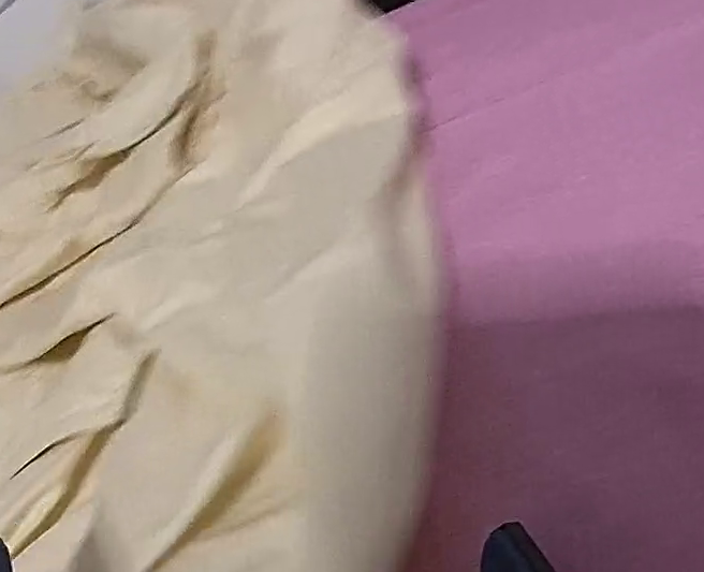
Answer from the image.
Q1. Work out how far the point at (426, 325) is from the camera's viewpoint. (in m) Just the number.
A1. 0.153

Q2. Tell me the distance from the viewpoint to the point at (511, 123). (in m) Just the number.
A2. 0.200

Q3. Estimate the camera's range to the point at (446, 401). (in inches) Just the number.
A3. 5.8

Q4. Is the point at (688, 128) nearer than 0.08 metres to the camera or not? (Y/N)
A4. N

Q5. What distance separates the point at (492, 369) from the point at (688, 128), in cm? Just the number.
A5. 8.8

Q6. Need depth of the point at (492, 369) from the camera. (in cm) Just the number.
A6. 14.5

